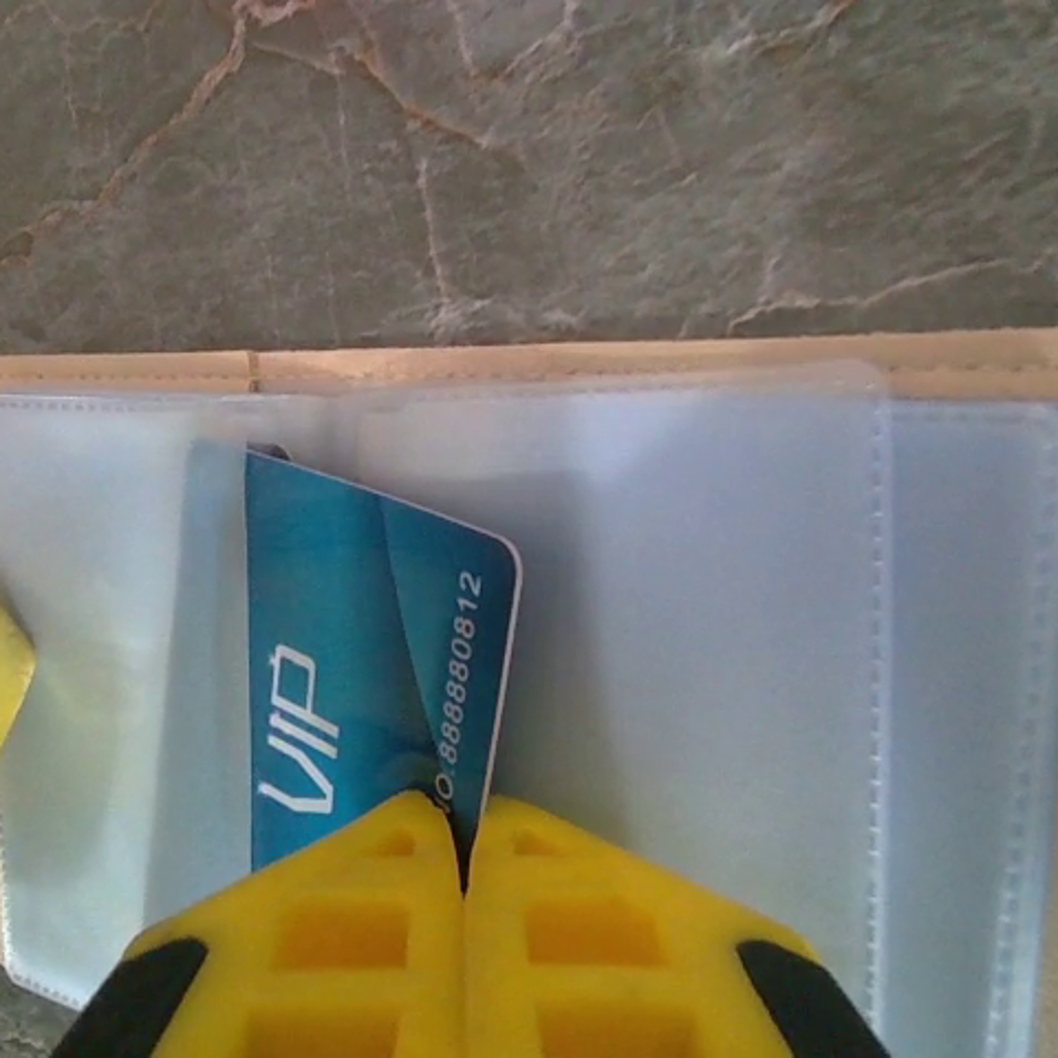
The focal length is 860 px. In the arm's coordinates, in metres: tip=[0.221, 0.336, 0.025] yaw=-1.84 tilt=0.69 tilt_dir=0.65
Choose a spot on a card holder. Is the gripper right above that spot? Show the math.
Card holder: pixel (990, 364)
Going straight down, the gripper lands at: (514, 818)
Error right in the image ~ 0.047 m
Error up in the image ~ 0.049 m
Image right, in the arm's axes = (cos(yaw), sin(yaw)) = (cos(-1.84), sin(-1.84)) = (-0.266, -0.964)
Image up, in the arm's axes = (-sin(yaw), cos(yaw)) = (0.964, -0.266)
Move = error right * image right + error up * image up = 0.047 * (-0.266, -0.964) + 0.049 * (0.964, -0.266) = (0.035, -0.058) m
New position = tip + move = (0.221, 0.336) + (0.035, -0.058) = (0.256, 0.278) m
Distance to move = sqrt(0.035**2 + (-0.058)**2) = 0.068 m
Lined up (within 0.02 m)? 0.068 >= 0.02, so no
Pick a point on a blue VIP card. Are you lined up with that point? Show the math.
Blue VIP card: pixel (351, 662)
Going straight down, the gripper lands at: (514, 818)
Error right in the image ~ -0.013 m
Error up in the image ~ 0.019 m
Image right, in the arm's axes = (cos(yaw), sin(yaw)) = (cos(-1.84), sin(-1.84)) = (-0.266, -0.964)
Image up, in the arm's axes = (-sin(yaw), cos(yaw)) = (0.964, -0.266)
Move = error right * image right + error up * image up = -0.013 * (-0.266, -0.964) + 0.019 * (0.964, -0.266) = (0.022, 0.007) m
New position = tip + move = (0.221, 0.336) + (0.022, 0.007) = (0.243, 0.343) m
Distance to move = sqrt(0.022**2 + 0.007**2) = 0.023 m
Lined up (within 0.02 m)? 0.023 >= 0.02, so no
